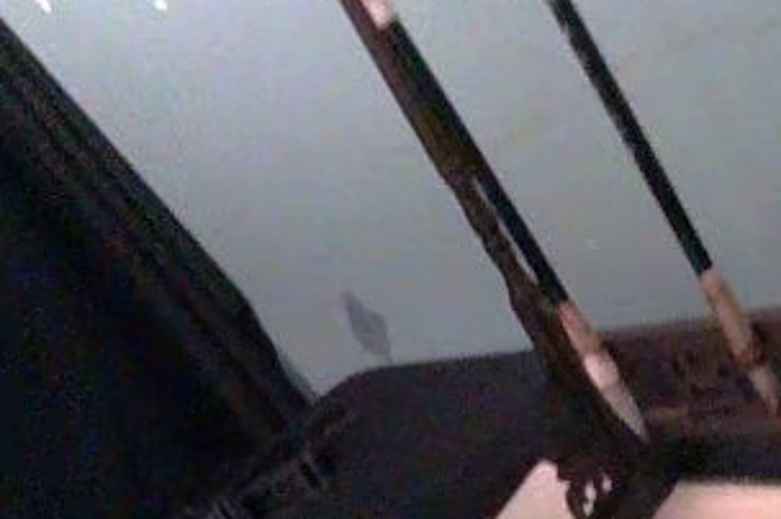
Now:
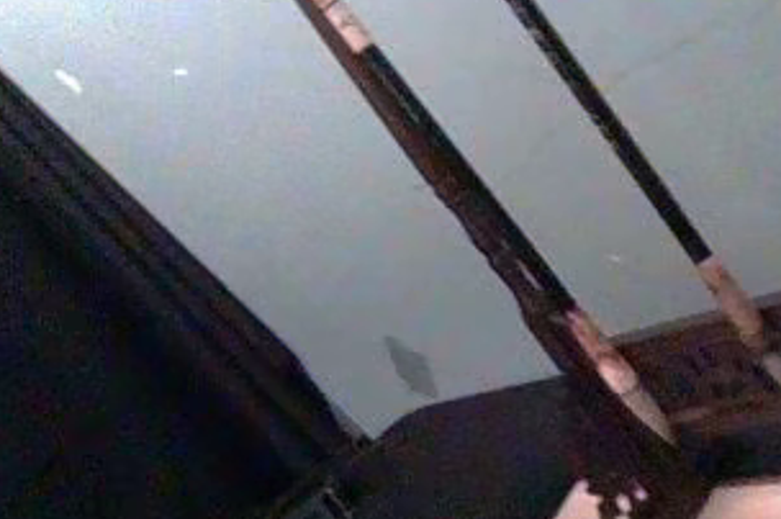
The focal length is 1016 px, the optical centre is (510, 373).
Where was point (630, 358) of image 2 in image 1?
[615, 354]
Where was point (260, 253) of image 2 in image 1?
[230, 198]
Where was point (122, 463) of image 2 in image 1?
[68, 398]
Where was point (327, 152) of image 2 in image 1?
[312, 107]
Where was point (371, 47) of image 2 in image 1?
[394, 22]
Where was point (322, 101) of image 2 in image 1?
[313, 55]
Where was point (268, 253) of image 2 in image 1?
[238, 199]
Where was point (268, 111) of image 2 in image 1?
[255, 58]
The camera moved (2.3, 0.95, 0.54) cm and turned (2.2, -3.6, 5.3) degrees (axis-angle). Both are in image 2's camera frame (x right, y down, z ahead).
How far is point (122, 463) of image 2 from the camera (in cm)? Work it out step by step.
Same point in image 1: (68, 398)
Lens distortion: small
Corrected for the turn = (68, 398) rotated by (-2.2, 3.6, -5.3) degrees = (147, 473)
Disparity in x = 147 - 122 = 25 px
Pixels from centre = 147 - 510 = -363 px
Depth = (focal length * move right - pixels from centre * move ahead) / disparity = (1016 * 2.3 - (-363) * 0.54) / 25 = (2336.8 - (-196.02)) / 25 = 2532.82 / 25 = 101.3 cm
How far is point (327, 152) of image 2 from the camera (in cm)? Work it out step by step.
Same point in image 1: (312, 107)
Lens distortion: small
Corrected for the turn = (312, 107) rotated by (-2.2, 3.6, -5.3) degrees = (358, 167)
Disparity in x = 358 - 327 = 31 px
Pixels from centre = 358 - 510 = -152 px
Depth = (focal length * move right - pixels from centre * move ahead) / disparity = (1016 * 2.3 - (-152) * 0.54) / 31 = (2336.8 - (-82.08)) / 31 = 2418.88 / 31 = 78.0 cm
